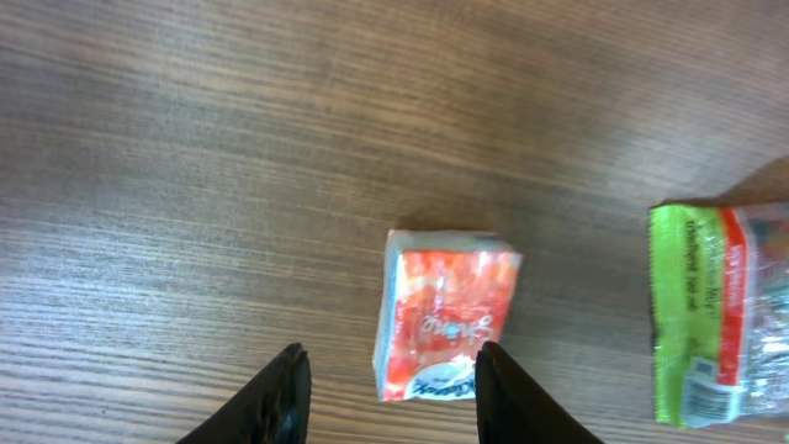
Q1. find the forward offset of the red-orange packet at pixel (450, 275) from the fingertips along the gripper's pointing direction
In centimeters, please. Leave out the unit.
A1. 6.0

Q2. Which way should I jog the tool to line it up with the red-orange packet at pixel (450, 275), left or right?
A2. right

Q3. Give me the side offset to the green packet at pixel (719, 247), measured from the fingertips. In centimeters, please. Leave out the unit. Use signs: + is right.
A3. 14.8

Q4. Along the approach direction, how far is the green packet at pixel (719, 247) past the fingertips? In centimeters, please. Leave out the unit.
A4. 8.6

